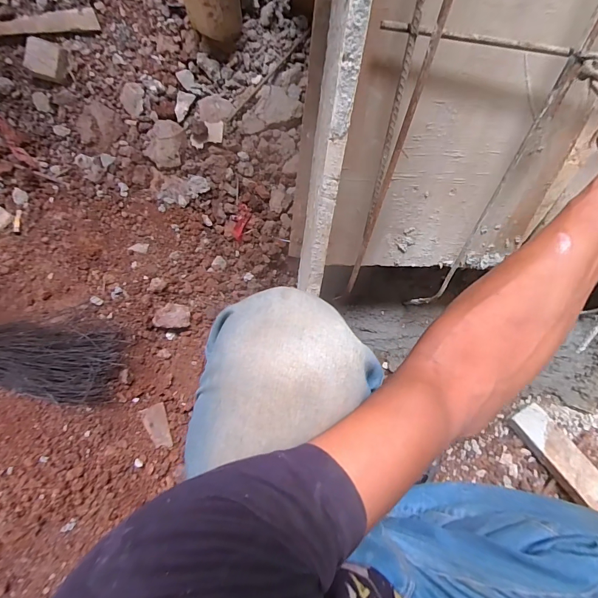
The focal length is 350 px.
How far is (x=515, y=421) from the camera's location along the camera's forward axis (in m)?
0.74

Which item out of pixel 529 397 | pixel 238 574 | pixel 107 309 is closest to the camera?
pixel 238 574

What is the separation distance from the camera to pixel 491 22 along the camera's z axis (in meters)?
0.39

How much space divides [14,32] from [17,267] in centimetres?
38.5

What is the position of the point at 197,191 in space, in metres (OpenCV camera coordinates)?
(-0.181, -0.190, 0.621)

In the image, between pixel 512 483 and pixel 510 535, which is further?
pixel 512 483

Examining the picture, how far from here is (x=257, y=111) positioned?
62.8 centimetres

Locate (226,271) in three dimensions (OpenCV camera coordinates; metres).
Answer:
(-0.130, -0.049, 0.630)

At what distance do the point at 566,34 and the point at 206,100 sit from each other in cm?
51.5

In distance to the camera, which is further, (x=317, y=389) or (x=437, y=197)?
(x=437, y=197)

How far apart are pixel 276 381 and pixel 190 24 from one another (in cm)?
65.4

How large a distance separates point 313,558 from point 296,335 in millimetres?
128

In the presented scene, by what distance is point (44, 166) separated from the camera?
0.60m

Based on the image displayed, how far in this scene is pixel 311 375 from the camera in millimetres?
232

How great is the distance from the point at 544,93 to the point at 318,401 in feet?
1.58

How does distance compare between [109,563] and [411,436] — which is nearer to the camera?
[109,563]

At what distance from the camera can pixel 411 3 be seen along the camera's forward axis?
37.3cm

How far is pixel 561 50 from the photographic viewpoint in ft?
1.28

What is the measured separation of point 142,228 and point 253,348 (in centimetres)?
46.9

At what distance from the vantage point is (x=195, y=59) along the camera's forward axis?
1.945 feet

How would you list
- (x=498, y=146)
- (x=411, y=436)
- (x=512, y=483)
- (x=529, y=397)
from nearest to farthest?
(x=411, y=436) < (x=498, y=146) < (x=512, y=483) < (x=529, y=397)

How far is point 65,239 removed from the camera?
0.58 m

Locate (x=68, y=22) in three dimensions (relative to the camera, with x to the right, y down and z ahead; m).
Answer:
(-0.380, -0.457, 0.578)
